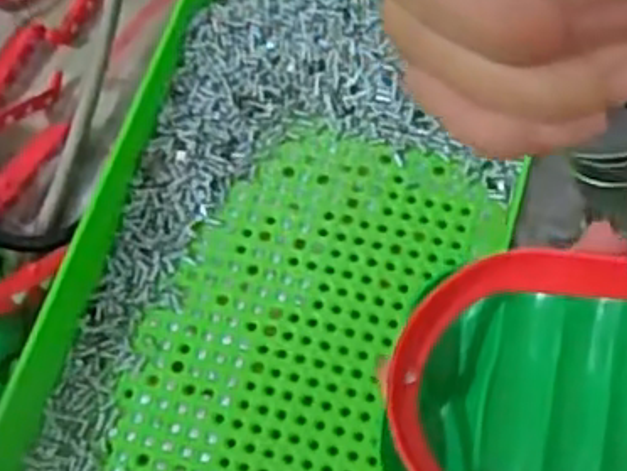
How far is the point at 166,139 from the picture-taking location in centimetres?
37.2

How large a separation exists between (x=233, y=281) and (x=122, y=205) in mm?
51

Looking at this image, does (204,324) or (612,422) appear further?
(204,324)

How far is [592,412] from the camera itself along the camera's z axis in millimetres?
244

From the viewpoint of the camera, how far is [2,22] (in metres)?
0.451

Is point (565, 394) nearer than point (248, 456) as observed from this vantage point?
Yes

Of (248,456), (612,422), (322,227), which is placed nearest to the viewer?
(612,422)

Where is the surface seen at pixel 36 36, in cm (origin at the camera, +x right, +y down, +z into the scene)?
(-11.9, -8.5, 42.9)

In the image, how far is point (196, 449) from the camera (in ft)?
1.079

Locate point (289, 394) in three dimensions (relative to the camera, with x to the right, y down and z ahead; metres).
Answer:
(-0.009, 0.056, 0.332)

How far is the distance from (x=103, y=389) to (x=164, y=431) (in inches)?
1.07

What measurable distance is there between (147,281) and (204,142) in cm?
5.8

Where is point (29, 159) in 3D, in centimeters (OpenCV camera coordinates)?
(-11.3, -3.0, 39.3)

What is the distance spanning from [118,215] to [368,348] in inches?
4.20

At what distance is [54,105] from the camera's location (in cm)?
42.2

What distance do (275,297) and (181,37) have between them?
11.3 centimetres

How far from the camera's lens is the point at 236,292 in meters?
0.352

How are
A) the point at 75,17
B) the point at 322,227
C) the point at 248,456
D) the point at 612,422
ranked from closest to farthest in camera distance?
1. the point at 612,422
2. the point at 248,456
3. the point at 322,227
4. the point at 75,17

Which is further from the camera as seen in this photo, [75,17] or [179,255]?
[75,17]

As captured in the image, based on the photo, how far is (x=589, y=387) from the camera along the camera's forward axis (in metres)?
0.247

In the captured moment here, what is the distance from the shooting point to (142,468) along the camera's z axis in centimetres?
32.9

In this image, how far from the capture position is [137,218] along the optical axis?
0.363m

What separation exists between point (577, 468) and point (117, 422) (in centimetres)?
16.9
